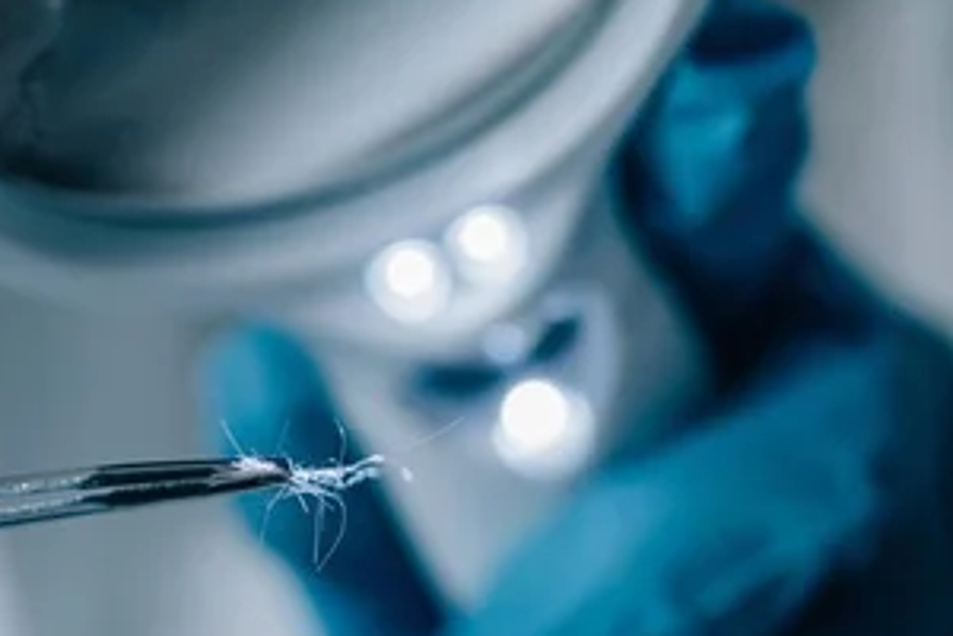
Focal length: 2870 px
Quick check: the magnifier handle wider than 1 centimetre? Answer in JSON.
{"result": true}
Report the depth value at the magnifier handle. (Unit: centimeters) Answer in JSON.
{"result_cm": 36.0}
